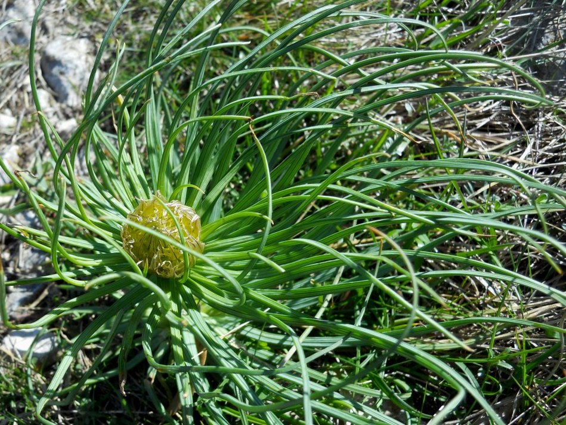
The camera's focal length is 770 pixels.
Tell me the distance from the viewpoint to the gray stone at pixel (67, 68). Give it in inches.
22.2in
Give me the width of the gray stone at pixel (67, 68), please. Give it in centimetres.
3.7cm
